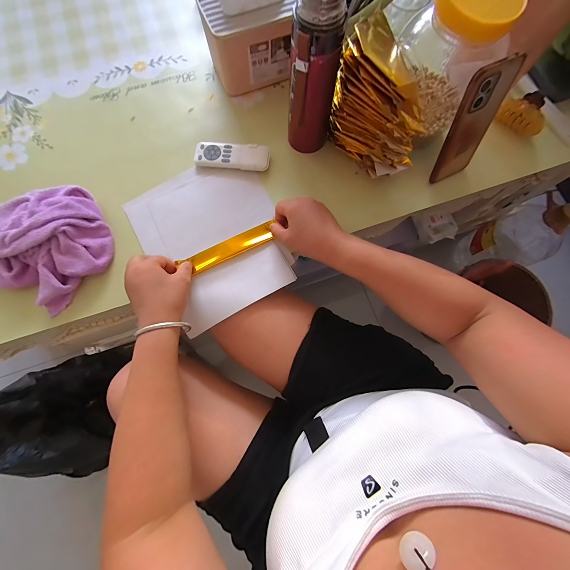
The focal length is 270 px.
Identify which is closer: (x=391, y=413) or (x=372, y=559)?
(x=372, y=559)

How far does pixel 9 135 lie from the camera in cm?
48.4

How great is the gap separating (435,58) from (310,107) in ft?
0.903

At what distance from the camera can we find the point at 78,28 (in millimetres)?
543

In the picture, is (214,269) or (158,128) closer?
(214,269)

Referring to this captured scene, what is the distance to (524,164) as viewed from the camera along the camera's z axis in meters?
0.479

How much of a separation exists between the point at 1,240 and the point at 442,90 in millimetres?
720

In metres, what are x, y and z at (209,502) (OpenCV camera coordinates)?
(-0.112, 0.322, 0.397)

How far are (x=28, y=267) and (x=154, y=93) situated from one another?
1.242 feet

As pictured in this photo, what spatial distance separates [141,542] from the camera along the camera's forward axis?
0.780 ft

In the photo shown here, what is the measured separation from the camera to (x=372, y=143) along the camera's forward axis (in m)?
0.416

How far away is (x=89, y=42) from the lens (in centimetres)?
53.5

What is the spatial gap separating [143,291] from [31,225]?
0.208 metres

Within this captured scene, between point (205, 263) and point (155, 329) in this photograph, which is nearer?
point (155, 329)

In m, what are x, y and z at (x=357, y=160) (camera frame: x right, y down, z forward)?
(0.124, -0.213, 0.457)

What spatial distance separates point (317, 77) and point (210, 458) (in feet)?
1.730

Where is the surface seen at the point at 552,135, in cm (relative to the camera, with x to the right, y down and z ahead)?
(48.2, -27.0, 48.3)

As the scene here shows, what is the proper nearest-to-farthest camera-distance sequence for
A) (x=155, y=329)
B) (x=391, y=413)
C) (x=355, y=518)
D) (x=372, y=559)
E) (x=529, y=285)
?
(x=372, y=559), (x=355, y=518), (x=391, y=413), (x=155, y=329), (x=529, y=285)

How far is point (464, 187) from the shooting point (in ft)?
1.561

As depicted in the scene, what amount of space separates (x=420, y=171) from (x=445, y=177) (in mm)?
43

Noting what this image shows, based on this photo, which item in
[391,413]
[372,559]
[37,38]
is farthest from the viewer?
[37,38]

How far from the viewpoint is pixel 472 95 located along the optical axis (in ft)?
1.109

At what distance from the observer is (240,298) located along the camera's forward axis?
15.94 inches
